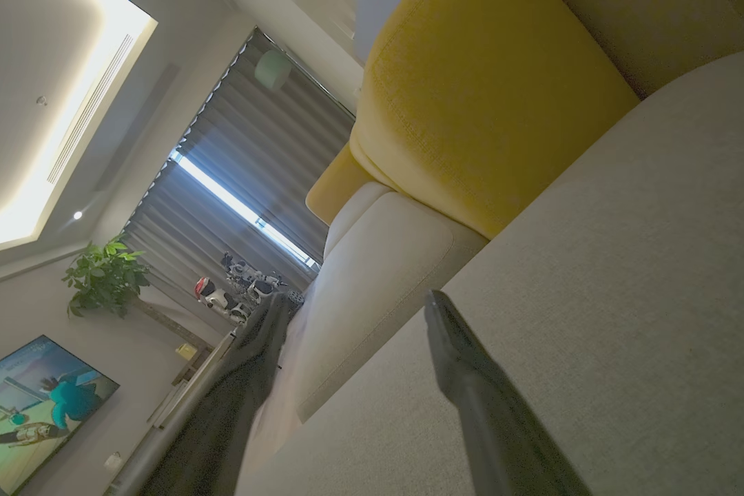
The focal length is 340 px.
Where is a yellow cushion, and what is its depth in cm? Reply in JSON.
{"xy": [497, 91], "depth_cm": 49.8}
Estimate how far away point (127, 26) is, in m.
2.522
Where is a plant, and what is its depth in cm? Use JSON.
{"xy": [107, 273], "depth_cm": 318.2}
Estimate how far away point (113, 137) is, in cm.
322.1
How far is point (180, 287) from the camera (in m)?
4.085
